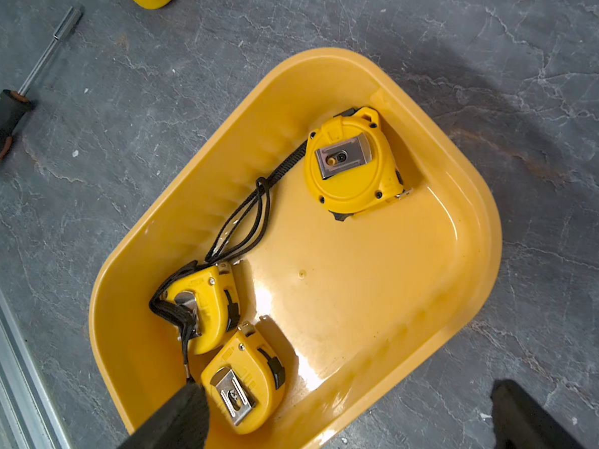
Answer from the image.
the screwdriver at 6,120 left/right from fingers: Left: 343 mm
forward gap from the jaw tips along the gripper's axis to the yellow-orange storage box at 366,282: 128 mm
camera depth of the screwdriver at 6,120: 338 mm
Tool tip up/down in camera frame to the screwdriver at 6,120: Up
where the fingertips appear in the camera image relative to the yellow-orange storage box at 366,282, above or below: Below
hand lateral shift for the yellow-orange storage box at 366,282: Right: 12 mm
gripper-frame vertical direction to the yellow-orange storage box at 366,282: Down
